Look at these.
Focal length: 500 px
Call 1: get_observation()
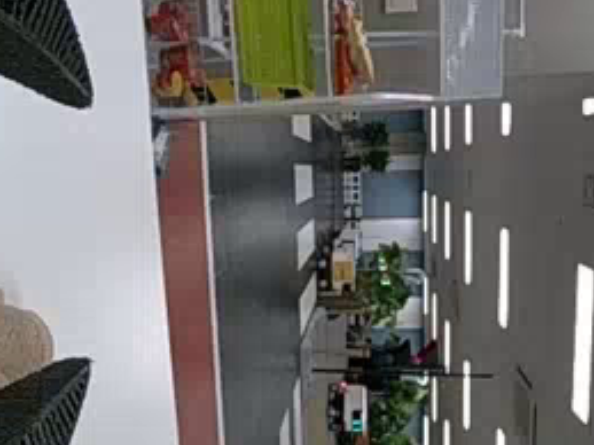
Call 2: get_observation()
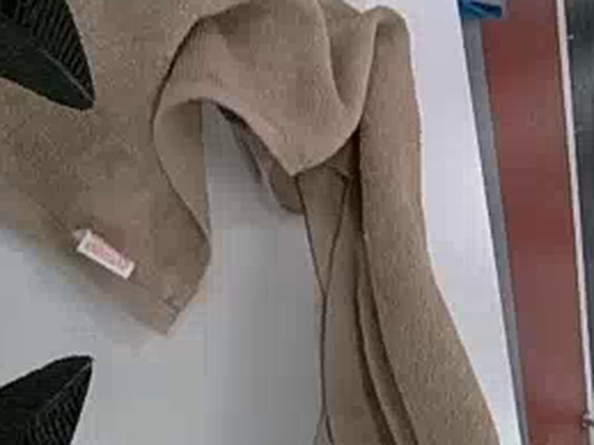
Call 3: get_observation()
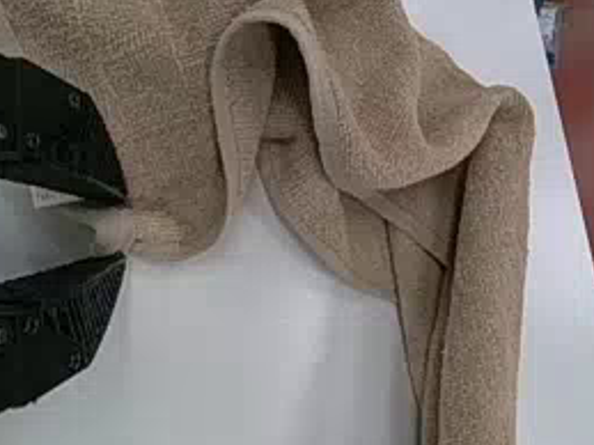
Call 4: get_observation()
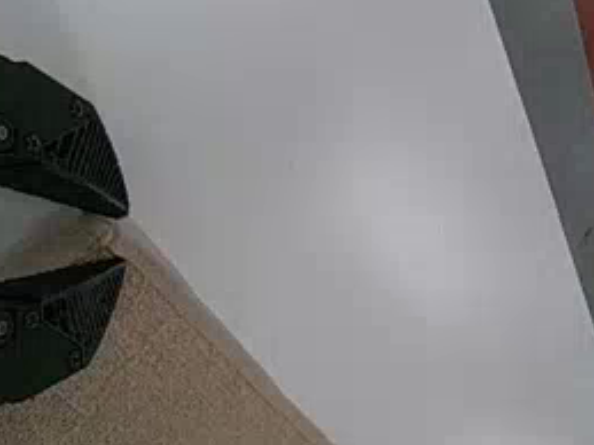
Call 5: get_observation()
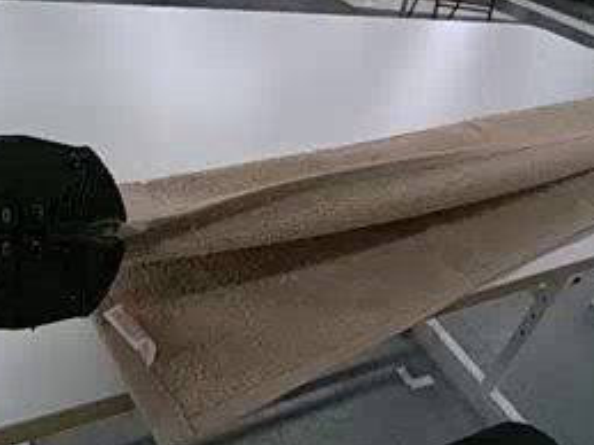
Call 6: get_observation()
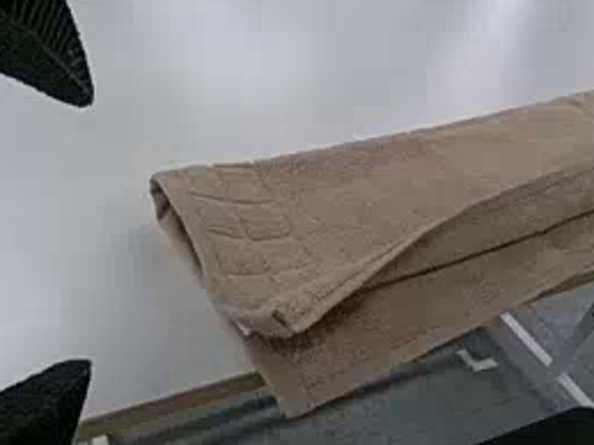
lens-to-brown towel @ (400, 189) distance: 35 cm.
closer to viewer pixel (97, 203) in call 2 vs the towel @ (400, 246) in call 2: Pixel (97, 203) in call 2.
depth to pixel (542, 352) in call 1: 499 cm.
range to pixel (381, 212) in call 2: 31 cm.
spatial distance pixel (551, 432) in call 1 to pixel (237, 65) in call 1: 483 cm.
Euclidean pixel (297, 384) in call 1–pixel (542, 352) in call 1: 283 cm.
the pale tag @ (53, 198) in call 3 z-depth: 18 cm.
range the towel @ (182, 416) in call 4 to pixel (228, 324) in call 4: 5 cm.
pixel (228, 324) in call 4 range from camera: 23 cm.
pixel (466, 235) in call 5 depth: 37 cm.
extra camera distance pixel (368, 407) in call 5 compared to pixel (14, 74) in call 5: 72 cm.
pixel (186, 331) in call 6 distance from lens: 24 cm.
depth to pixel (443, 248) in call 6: 30 cm.
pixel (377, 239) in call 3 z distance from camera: 28 cm.
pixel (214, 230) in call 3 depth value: 21 cm.
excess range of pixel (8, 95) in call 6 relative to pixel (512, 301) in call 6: 12 cm.
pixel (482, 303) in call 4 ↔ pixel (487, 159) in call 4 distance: 10 cm.
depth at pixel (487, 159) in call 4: 33 cm.
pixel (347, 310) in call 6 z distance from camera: 26 cm.
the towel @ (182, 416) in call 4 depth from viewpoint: 22 cm.
